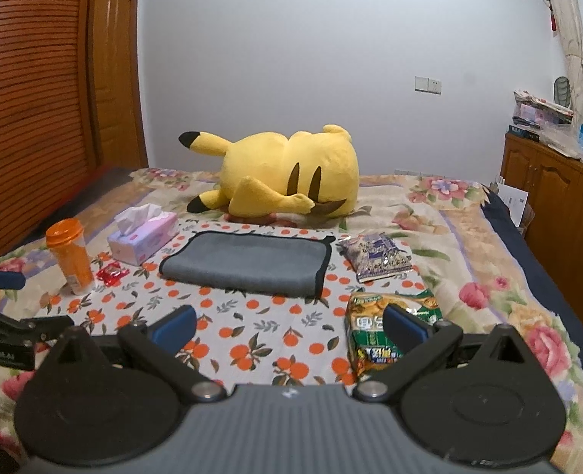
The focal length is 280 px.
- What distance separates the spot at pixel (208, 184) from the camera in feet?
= 3.3
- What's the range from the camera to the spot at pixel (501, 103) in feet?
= 4.2
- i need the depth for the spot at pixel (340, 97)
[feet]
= 5.1
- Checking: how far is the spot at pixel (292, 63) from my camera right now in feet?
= 4.9
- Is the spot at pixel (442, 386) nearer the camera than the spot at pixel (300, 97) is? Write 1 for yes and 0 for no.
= 1
